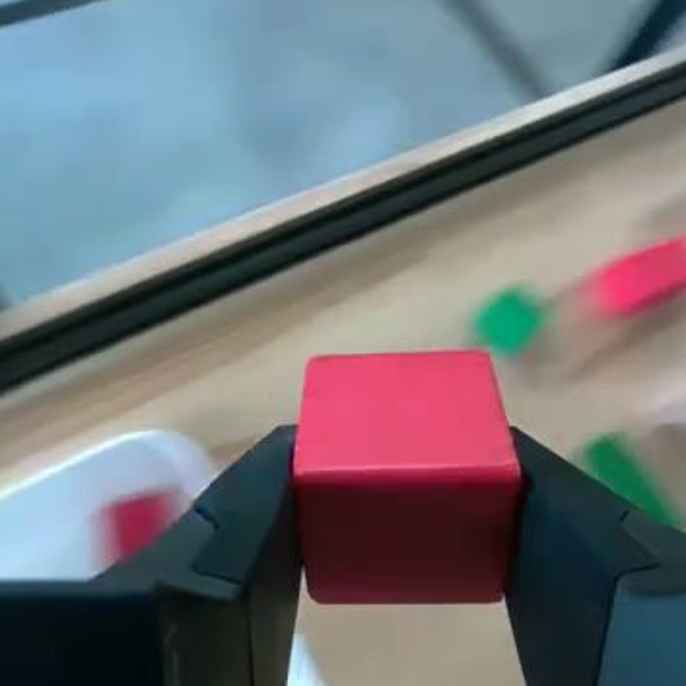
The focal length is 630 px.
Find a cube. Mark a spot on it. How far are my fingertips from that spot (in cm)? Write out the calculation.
Where the fingertips would meet: at (396, 461), depth ≈ 11.0 cm
Cube: at (405, 469), depth ≈ 8.3 cm
Ahead = object depth - fingertip depth = 8.3 - 11.0 = -2.7 cm
Right of the fingertips ≈ -0.1 cm
Down from the fingertips ≈ -0.4 cm
Total distance = sqrt(ahead^2 + right^2 + down^2) = sqrt((-2.7)^2 + (-0.1)^2 + (-0.4)^2) = 2.7 cm
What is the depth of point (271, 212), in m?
0.381
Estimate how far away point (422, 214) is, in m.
0.406
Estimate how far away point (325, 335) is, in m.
0.365
